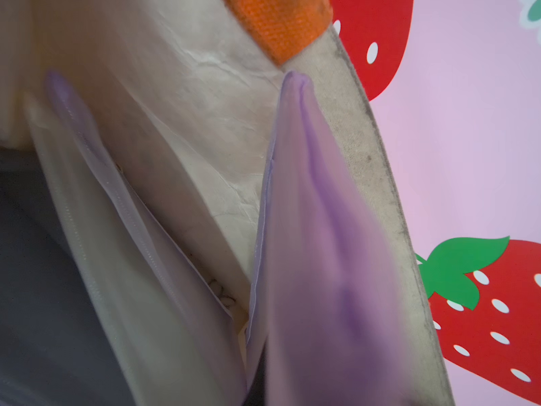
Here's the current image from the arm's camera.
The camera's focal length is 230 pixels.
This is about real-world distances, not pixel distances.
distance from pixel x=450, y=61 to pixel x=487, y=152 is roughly 75 mm
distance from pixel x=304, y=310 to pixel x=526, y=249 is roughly 219 mm
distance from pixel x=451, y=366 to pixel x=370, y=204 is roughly 270 mm
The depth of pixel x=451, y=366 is 263 mm.
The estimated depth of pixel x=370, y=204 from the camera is 140 mm.
